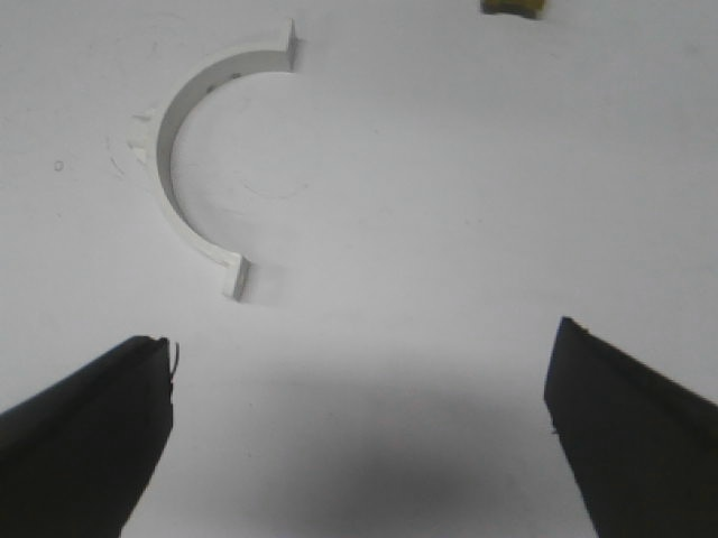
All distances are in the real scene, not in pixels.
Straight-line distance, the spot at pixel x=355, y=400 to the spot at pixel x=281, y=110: 161 mm.
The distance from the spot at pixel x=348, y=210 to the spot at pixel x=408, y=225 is 33 mm.
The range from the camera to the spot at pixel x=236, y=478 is 262 mm.
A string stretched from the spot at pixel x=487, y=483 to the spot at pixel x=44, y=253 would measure 249 mm.
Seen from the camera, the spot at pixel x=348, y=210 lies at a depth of 293 mm.
